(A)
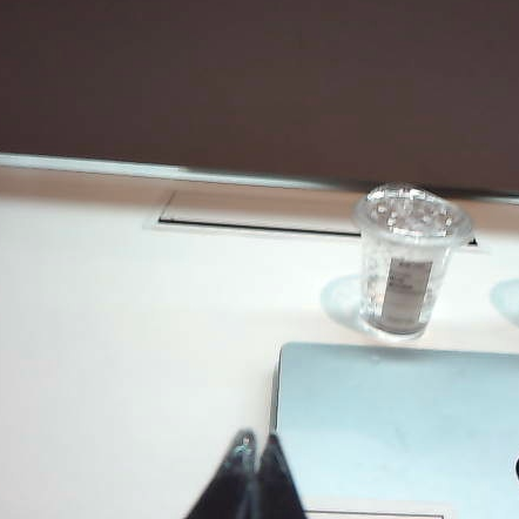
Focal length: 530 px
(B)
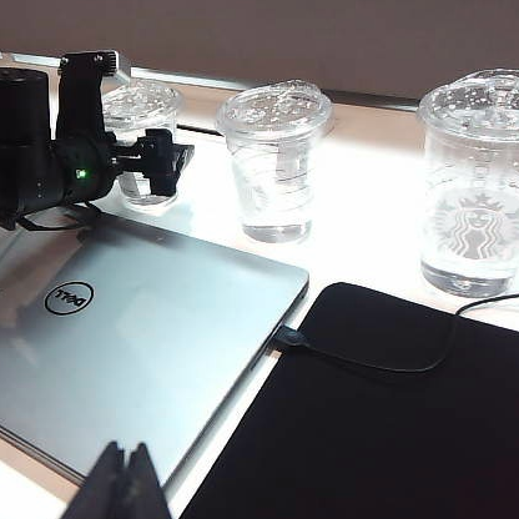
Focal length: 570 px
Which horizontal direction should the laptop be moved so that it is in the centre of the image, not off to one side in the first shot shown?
left

